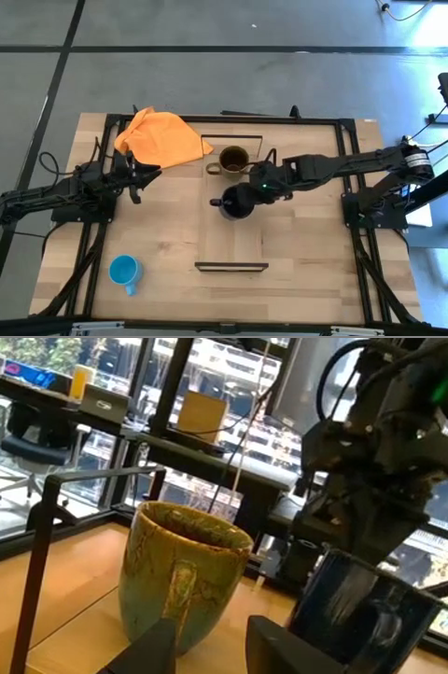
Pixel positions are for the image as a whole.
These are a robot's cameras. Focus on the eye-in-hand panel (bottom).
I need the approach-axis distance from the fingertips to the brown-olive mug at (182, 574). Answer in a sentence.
Ignoring sideways offset, the brown-olive mug at (182, 574) is ahead of the fingertips along the approach axis by 6.9in.

